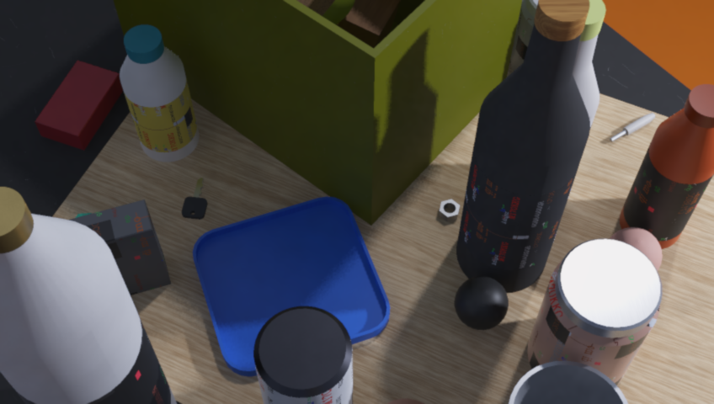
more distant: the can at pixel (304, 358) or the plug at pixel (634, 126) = the plug
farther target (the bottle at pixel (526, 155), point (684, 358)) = point (684, 358)
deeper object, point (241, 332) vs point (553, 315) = point (241, 332)
